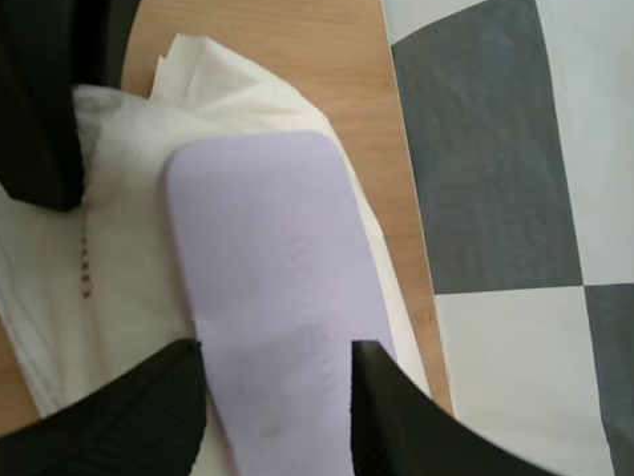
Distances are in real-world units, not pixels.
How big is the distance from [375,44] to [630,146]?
0.148 metres

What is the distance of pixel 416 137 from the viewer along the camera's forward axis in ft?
1.007

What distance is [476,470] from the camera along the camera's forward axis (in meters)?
0.061

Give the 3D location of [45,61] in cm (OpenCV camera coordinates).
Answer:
(-5.7, -3.7, 10.9)

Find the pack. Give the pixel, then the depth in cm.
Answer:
(128, 229), 13.3 cm

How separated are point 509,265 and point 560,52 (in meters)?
0.112

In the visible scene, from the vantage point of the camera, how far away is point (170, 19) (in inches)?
8.28

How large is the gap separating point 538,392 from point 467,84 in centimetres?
17.3

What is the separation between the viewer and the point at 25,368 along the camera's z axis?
167mm

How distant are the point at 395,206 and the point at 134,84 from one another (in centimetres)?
15.6

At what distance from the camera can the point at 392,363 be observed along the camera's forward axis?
0.104 m

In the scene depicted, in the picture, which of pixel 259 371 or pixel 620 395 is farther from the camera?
pixel 620 395

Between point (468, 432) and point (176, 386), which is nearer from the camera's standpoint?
point (468, 432)

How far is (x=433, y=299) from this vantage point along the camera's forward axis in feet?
1.014

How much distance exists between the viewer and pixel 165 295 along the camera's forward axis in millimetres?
132

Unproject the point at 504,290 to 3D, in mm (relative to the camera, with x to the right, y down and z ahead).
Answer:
(104, 29, 282)

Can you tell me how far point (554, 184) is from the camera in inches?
10.11

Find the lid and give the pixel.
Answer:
(274, 295)

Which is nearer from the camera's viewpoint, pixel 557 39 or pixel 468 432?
pixel 468 432
